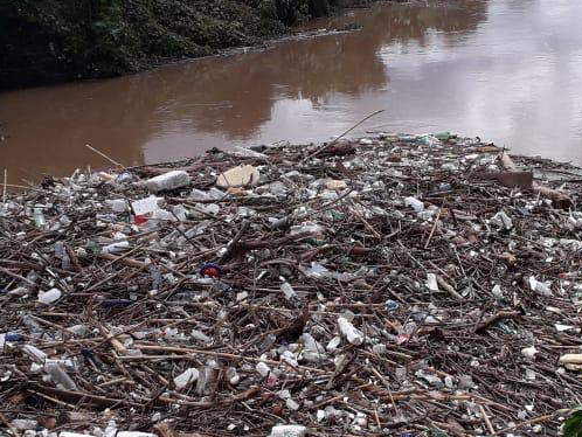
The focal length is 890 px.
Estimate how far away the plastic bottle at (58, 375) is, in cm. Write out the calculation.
Opposite edges: (49, 359), (70, 391)
True span: about 15.0 cm
Span in pixels = sqrt((70 - 49)^2 + (391 - 359)^2) = 38 px
Depth = focal length * true span / span in pixels = 890 * 15.0 / 38 = 351.3 cm
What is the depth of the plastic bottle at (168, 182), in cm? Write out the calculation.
Opposite edges: (145, 188), (190, 175)
True span: about 29.2 cm
Span in pixels = sqrt((190 - 145)^2 + (188 - 175)^2) = 47 px
Depth = focal length * true span / span in pixels = 890 * 29.2 / 47 = 552.9 cm
